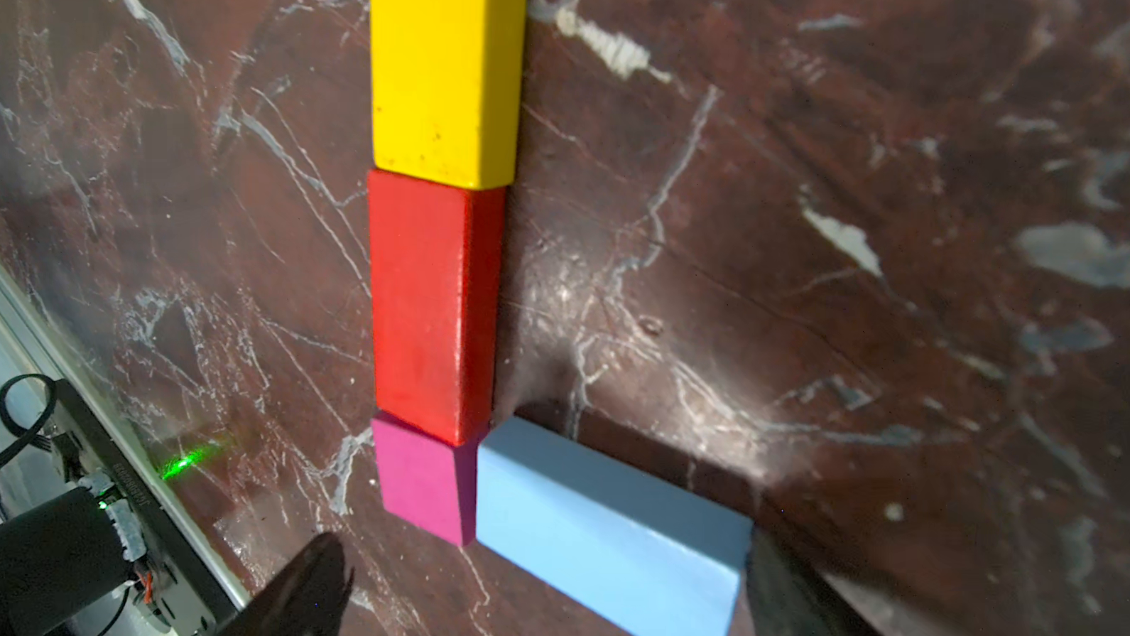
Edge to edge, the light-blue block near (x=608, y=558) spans 3.2 cm.
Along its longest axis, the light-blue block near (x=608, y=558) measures 5.9 cm.
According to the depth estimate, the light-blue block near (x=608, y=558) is 10.2 cm from the camera.
